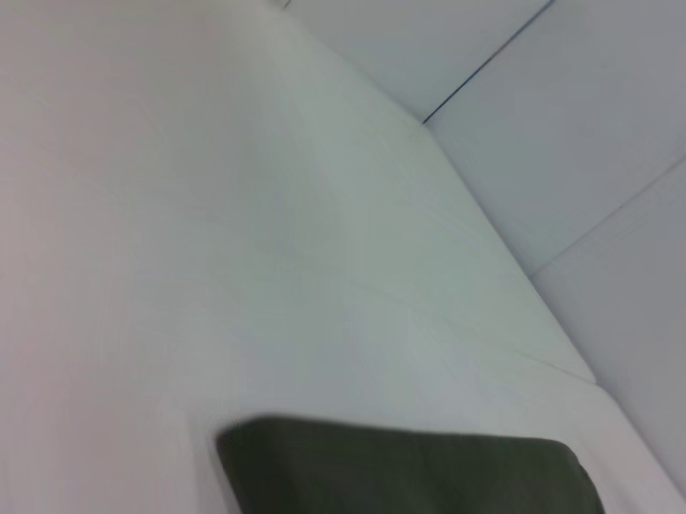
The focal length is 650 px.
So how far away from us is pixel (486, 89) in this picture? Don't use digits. One hundred fifteen centimetres
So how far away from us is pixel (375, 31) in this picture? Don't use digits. One hundred four centimetres
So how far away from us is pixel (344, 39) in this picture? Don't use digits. One hundred three centimetres
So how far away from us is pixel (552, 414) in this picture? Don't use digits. Sixty-five centimetres
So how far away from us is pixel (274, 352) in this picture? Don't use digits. Thirty-eight centimetres
